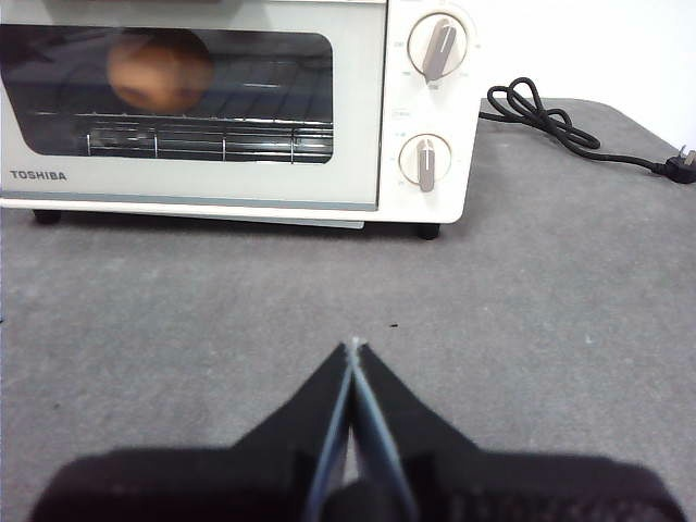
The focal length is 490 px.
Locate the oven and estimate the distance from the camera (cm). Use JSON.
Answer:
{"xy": [359, 143], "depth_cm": 34.7}

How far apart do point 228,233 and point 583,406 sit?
0.938 ft

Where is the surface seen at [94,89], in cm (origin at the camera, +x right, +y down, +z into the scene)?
(-17.8, -11.5, 33.5)

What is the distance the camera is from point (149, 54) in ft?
1.050

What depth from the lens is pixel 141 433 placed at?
246 millimetres

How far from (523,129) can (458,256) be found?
0.333 meters

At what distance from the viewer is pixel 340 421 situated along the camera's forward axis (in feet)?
0.326

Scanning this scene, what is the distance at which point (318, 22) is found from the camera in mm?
303

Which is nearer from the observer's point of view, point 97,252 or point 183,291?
point 183,291

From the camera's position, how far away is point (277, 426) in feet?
0.282

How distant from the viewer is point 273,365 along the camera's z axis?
287 mm

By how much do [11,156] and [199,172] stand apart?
0.441 ft

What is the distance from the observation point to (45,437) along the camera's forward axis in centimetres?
24.1

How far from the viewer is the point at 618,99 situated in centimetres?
76.0

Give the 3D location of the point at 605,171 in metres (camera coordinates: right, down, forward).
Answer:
(0.275, -0.098, 0.546)

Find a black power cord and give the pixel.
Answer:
[567, 128]

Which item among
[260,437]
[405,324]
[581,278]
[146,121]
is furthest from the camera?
[581,278]

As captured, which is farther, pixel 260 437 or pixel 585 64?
pixel 585 64

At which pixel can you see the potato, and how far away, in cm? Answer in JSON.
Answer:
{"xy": [160, 70], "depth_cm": 32.6}

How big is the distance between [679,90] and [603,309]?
1.920 ft
